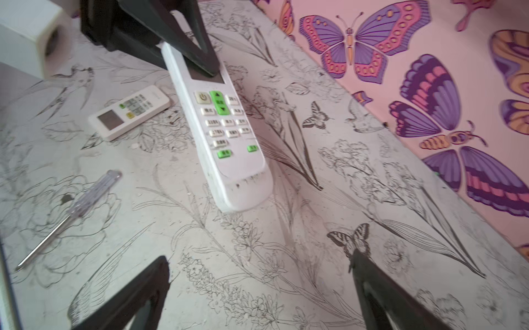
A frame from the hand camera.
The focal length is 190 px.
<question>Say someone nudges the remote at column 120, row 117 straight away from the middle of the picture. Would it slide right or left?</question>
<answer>left</answer>
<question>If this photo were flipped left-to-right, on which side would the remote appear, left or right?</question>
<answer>right</answer>
